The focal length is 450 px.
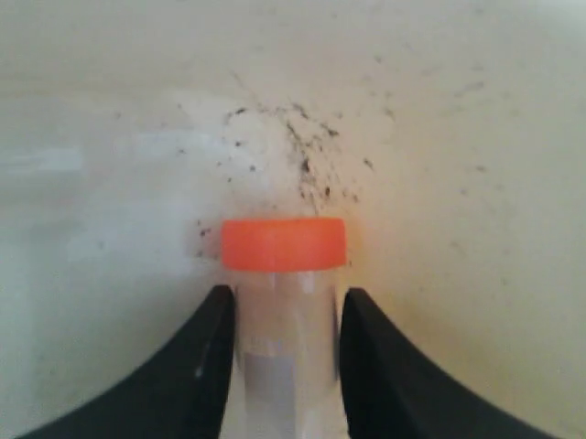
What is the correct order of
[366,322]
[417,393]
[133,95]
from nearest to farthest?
[417,393] → [366,322] → [133,95]

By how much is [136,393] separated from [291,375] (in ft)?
0.123

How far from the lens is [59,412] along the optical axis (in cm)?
10.8

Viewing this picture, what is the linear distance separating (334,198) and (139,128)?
53mm

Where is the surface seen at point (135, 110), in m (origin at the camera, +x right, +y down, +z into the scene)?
(-0.039, -0.023, 0.113)

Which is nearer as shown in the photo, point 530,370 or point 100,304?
point 530,370

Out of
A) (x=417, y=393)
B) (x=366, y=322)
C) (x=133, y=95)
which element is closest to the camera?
(x=417, y=393)

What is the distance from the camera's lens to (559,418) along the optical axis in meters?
0.089

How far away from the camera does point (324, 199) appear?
123mm

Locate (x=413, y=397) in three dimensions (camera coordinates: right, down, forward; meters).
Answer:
(0.019, 0.030, 0.070)

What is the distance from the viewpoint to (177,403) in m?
0.066

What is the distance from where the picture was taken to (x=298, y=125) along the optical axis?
0.118 meters

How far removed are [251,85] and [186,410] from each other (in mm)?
76

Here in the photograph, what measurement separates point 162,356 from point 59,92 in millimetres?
70

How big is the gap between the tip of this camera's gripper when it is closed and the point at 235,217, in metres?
0.031

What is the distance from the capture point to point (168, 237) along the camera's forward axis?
0.384 feet

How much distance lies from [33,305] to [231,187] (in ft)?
0.180

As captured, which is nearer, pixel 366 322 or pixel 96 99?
pixel 366 322

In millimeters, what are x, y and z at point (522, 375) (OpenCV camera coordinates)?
(46, 35, 92)

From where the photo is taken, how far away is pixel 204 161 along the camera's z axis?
12.1cm

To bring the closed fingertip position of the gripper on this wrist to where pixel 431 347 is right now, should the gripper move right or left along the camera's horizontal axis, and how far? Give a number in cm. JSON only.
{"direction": "right", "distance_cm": 3.3}

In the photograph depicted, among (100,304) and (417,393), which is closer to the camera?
(417,393)

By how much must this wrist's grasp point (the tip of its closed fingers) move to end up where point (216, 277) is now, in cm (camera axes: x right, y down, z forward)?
(-2.0, -1.1, 0.2)

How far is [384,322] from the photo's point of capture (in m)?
0.093

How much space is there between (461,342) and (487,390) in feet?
0.036

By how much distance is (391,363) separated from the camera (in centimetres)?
8.0
